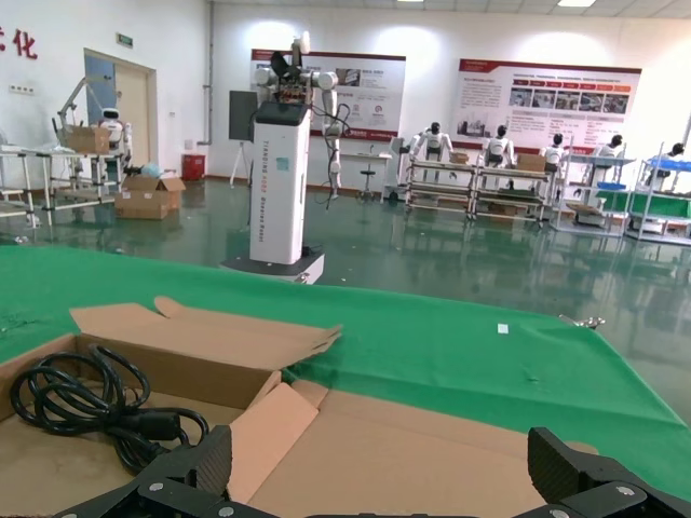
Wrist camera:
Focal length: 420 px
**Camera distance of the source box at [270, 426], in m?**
0.363 metres

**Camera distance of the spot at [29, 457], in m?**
0.359 metres

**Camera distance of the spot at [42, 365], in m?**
0.415 metres

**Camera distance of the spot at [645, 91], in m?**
5.727 metres

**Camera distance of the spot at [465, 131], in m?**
6.322 metres

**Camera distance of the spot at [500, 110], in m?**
6.155 metres

